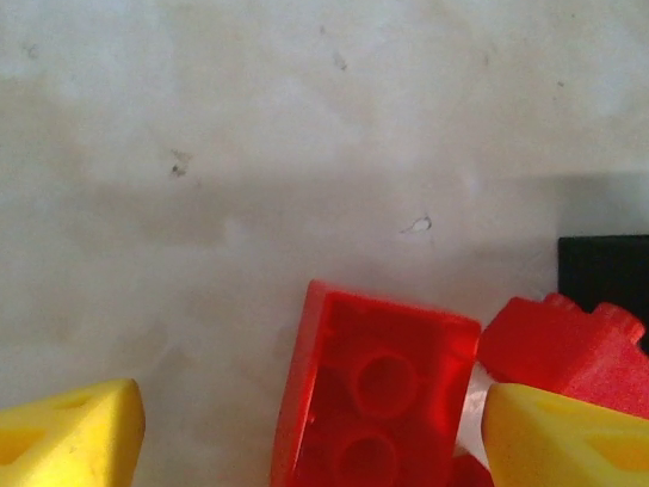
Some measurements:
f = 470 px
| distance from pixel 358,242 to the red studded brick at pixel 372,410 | 3.8 cm. |
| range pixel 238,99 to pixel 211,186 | 2.0 cm. |
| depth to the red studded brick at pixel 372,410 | 9.0 cm. |
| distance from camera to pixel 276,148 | 10.6 cm. |
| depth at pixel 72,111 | 9.7 cm. |
